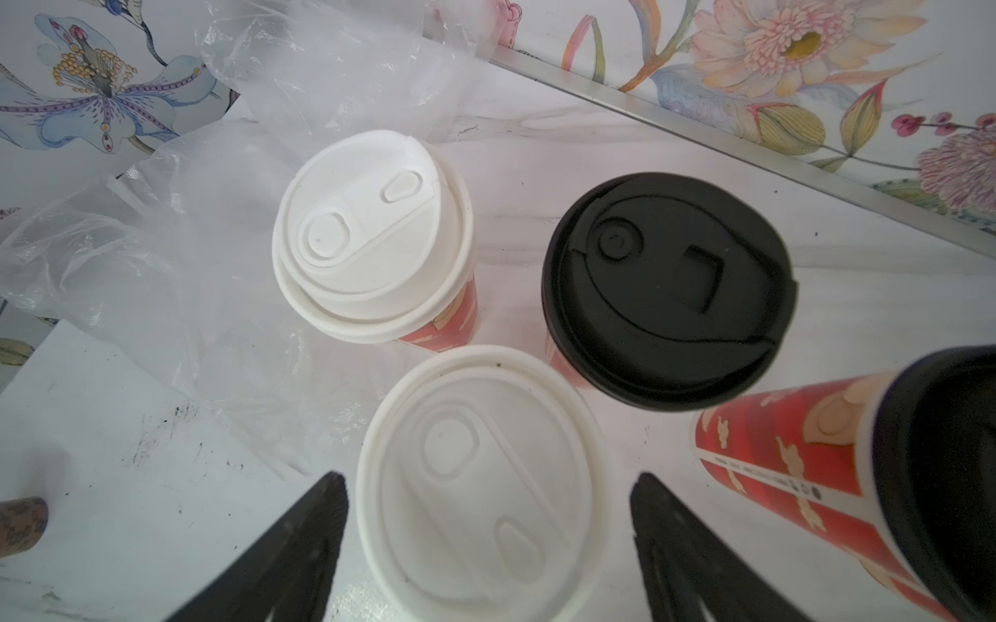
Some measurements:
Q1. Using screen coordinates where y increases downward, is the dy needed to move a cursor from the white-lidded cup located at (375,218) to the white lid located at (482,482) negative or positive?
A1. Positive

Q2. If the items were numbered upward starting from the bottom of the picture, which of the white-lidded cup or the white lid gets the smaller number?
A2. The white lid

